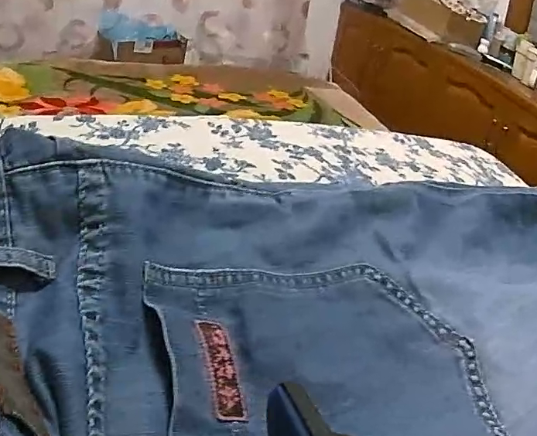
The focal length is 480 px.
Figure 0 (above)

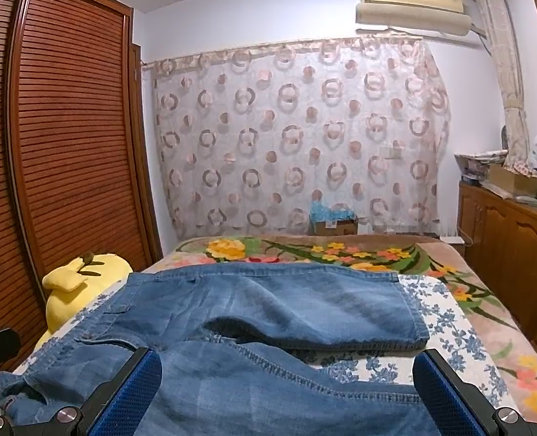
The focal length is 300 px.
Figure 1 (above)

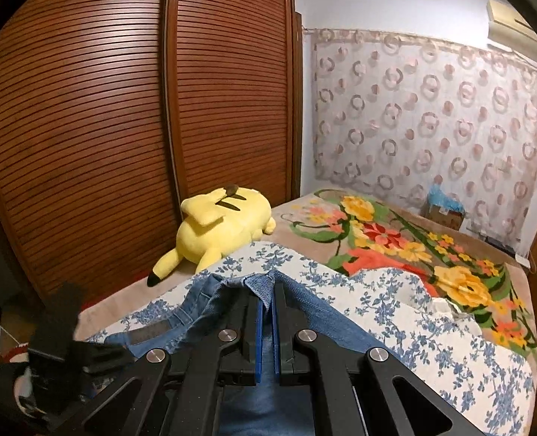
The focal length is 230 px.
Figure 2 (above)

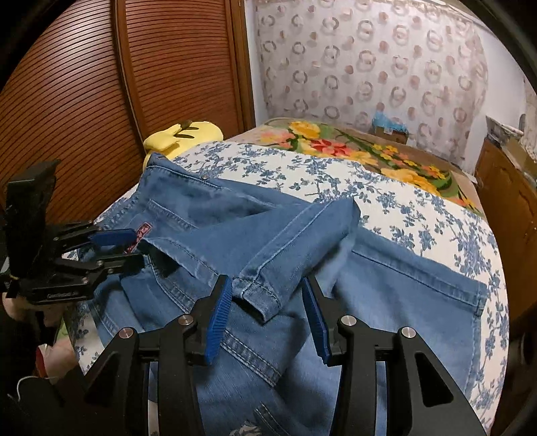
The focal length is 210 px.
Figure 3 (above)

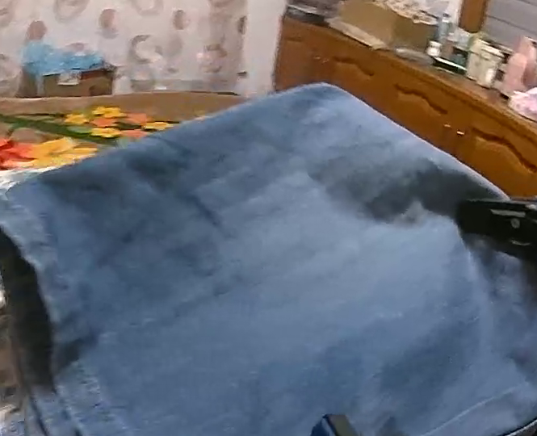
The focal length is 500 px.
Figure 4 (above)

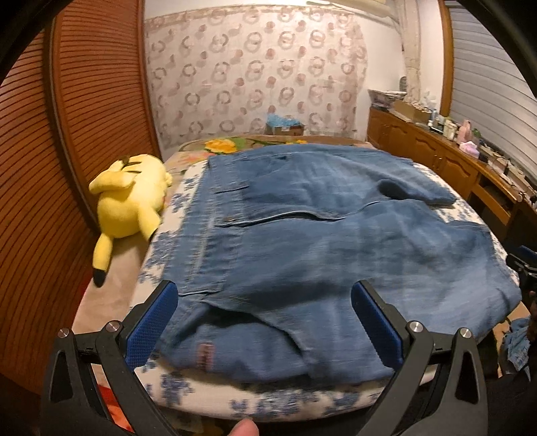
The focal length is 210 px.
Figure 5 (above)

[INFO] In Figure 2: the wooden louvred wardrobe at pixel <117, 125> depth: 0.613 meters
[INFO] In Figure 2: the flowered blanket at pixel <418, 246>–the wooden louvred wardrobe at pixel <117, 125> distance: 1.333 meters
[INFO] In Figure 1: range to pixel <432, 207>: 1.968 meters
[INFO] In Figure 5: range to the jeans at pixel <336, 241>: 0.197 meters
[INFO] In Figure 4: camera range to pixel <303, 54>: 2.238 meters
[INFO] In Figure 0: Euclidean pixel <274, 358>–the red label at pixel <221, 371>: 0.027 meters
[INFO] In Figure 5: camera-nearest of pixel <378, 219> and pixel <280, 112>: pixel <378, 219>
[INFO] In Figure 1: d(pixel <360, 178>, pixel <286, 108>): 0.737 meters
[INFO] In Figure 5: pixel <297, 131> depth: 1.817 meters
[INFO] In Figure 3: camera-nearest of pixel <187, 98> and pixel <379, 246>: pixel <379, 246>
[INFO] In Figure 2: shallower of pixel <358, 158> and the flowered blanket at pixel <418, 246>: the flowered blanket at pixel <418, 246>
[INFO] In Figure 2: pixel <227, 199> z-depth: 0.840 meters
